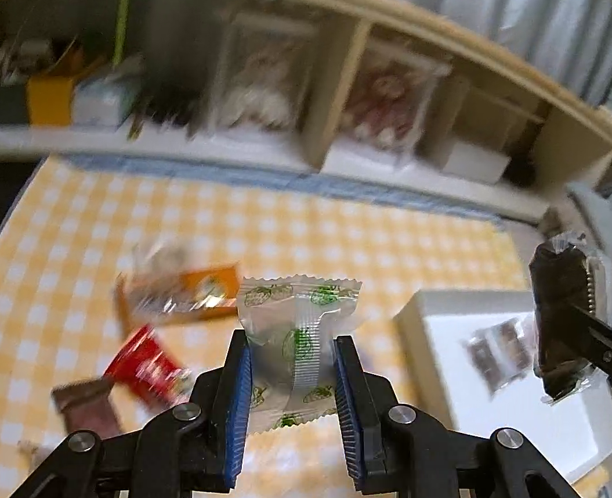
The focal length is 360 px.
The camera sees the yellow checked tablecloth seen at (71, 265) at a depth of 0.316 meters.
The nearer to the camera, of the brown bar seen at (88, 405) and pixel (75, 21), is the brown bar seen at (88, 405).
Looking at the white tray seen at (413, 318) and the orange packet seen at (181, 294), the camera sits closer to the orange packet.
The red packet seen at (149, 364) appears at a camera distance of 0.266 meters.
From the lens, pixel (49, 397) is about 0.229 meters away.
